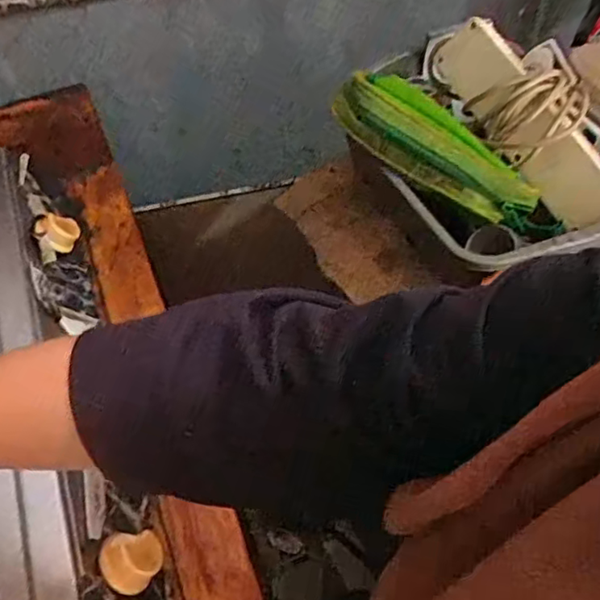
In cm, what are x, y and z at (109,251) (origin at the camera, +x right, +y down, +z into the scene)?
(-25.9, -6.6, 81.9)

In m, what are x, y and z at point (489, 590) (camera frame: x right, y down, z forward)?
(0.080, 0.124, 0.256)

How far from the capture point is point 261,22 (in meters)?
0.988

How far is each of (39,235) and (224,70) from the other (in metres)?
0.519

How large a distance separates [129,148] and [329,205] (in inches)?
24.53

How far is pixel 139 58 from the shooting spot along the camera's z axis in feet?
3.189

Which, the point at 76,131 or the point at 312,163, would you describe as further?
the point at 312,163

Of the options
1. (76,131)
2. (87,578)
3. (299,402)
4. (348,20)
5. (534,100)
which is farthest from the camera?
(348,20)

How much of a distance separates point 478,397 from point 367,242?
345 millimetres

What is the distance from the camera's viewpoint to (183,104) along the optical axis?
1081mm

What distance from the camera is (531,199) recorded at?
51.9cm

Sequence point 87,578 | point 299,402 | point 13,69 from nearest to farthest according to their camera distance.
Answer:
1. point 299,402
2. point 87,578
3. point 13,69

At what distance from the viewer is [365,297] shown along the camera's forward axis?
0.596 meters

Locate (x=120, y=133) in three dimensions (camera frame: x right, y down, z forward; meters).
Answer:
(-0.328, -0.304, 1.099)

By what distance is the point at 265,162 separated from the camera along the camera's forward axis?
49.29 inches

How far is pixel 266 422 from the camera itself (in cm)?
30.0

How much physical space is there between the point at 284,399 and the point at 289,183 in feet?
2.567

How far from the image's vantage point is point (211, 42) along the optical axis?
39.62 inches

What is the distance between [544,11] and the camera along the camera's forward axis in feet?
3.775

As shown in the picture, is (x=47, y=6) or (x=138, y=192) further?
(x=138, y=192)

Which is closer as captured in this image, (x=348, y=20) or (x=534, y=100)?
(x=534, y=100)

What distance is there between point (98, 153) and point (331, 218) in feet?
1.381

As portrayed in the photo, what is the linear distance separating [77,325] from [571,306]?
1.731 ft
